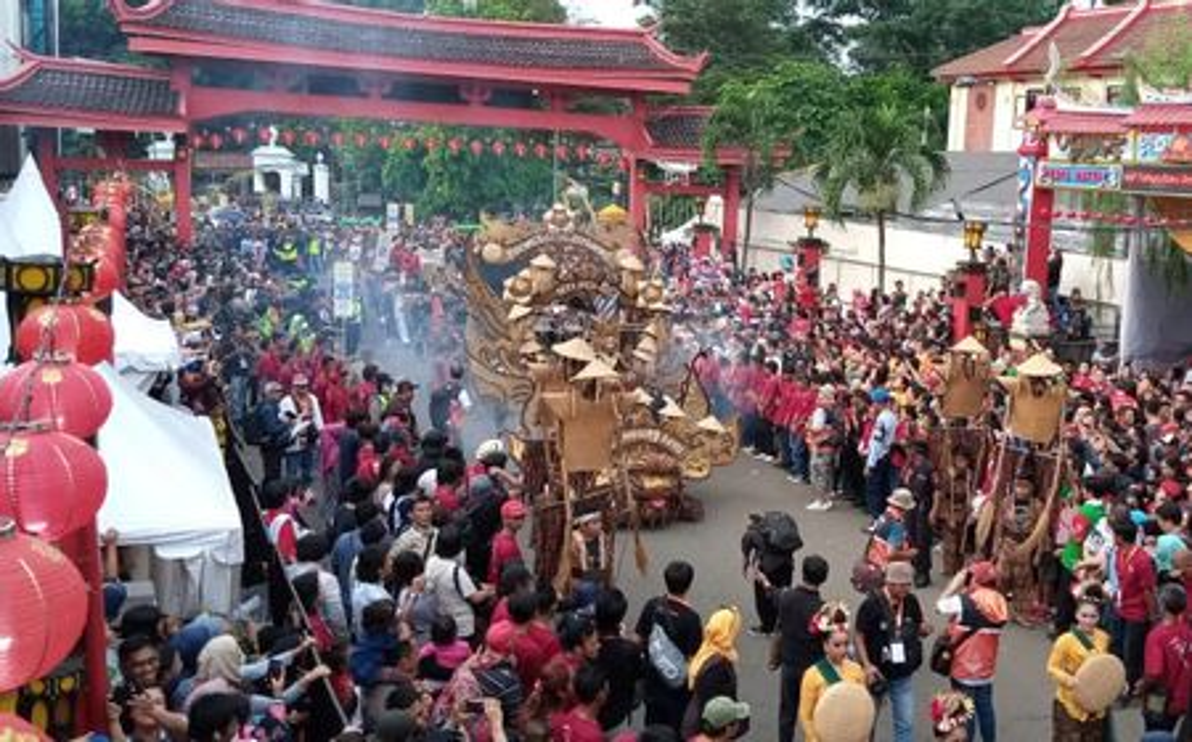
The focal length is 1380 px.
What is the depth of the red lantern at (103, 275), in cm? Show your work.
Opposite edges: (105, 254), (99, 301)
Actual span ≈ 34.5 cm
Span in the image = √((105 - 99)² + (301 - 254)²) = 47 px
Depth = focal length · actual span / span in the image = 1380 · 34.5 / 47 = 1013.0 cm
